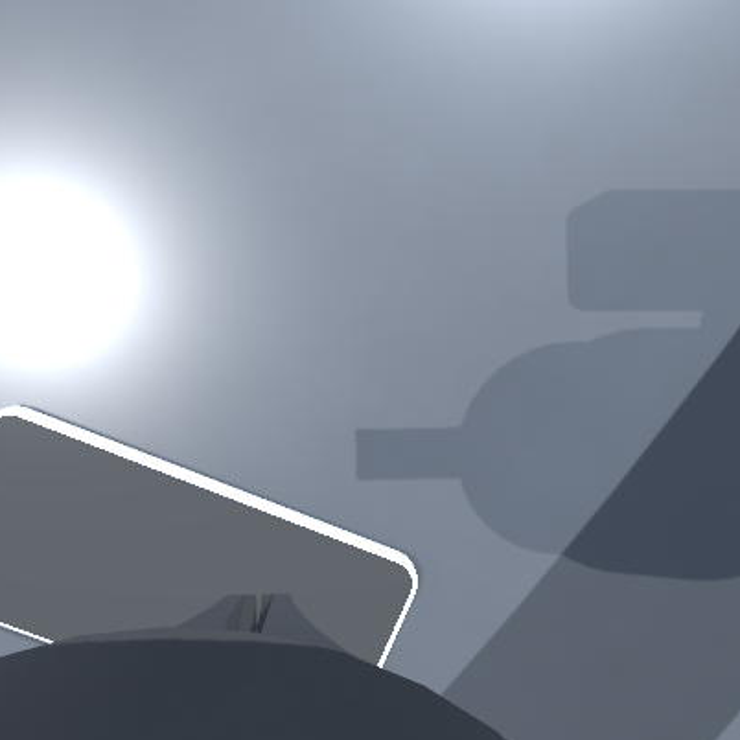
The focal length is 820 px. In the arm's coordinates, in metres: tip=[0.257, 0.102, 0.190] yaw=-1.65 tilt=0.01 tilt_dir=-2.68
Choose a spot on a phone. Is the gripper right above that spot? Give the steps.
Phone: pixel (146, 543)
Spot straight below the gripper: (288, 435)
Gap right in the image ≈ -0.049 m
Gap up in the image ≈ -0.035 m
Image right, in the arm's axes = (cos(yaw), sin(yaw)) = (cos(-1.65), sin(-1.65)) = (-0.079, -0.997)
Image up, in the arm's axes = (-sin(yaw), cos(yaw)) = (0.997, -0.079)
Move = gap right × image right + gap up × image up = -0.049 × (-0.079, -0.997) + (-0.035) × (0.997, -0.079) = (-0.031, 0.052) m
Target = tip + move = (0.257, 0.102) + (-0.031, 0.052) = (0.226, 0.154) m
Length of the move = √((-0.031)² + 0.052²) = 0.061 m
Lined up (within 0.02 m)? 0.061 ≥ 0.02, so no
